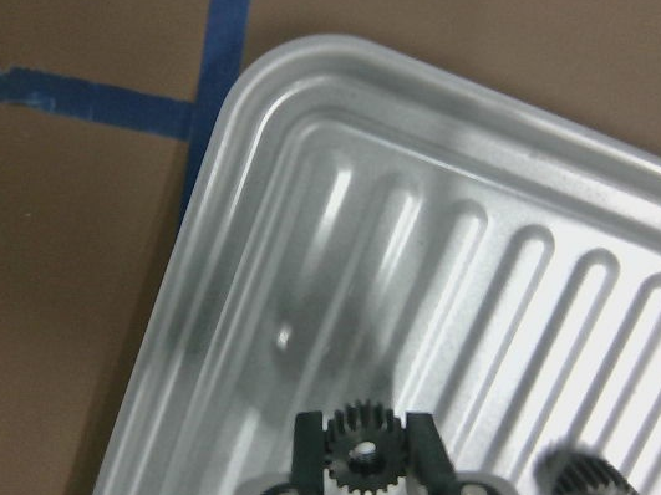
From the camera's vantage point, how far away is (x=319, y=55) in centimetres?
13.7

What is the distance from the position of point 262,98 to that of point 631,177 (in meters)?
0.099

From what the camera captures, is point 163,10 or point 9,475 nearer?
point 163,10

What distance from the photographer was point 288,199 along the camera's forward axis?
154 millimetres

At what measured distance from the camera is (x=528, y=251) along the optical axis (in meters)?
0.160

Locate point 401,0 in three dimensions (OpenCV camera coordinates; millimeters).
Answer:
(18, -63, 147)

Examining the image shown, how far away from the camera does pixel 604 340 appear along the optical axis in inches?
6.56

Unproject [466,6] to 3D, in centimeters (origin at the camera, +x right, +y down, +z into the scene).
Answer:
(3.5, -6.2, 14.8)

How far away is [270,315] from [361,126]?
0.187 feet

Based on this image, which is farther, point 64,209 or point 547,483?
point 547,483

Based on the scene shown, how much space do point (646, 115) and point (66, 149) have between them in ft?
0.505

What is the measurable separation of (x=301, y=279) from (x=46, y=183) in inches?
2.84

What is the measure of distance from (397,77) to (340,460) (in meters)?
0.092

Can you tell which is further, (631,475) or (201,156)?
(631,475)

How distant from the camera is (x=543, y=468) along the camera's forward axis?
0.174 meters

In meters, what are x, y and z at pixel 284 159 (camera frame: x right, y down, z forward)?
(-0.012, -0.023, 0.151)

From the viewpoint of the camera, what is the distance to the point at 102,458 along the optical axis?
0.168m

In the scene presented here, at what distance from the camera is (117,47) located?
0.477 ft

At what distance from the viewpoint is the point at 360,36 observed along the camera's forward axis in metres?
0.148

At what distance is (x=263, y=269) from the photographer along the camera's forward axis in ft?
0.516

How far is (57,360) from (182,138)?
0.072 meters
